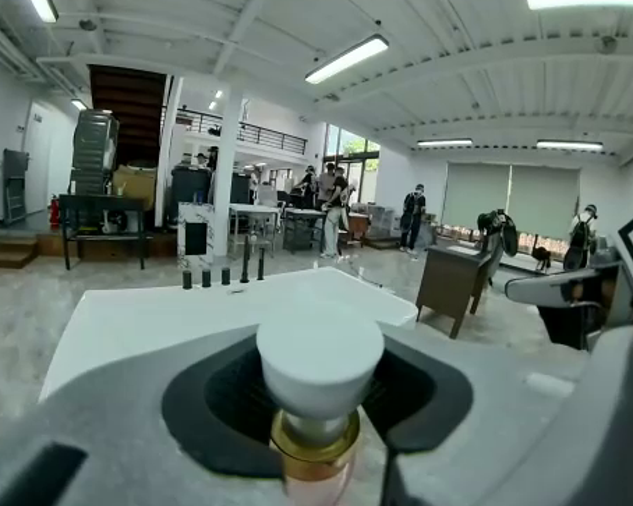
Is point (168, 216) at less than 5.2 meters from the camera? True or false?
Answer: True
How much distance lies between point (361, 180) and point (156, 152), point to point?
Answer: Around 4.97 meters
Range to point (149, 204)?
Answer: Around 2.41 meters
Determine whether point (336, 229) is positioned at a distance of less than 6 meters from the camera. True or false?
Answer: True
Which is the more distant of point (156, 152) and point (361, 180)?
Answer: Point (361, 180)
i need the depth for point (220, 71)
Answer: Around 2.10 meters
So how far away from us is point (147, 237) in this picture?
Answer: Around 2.43 meters
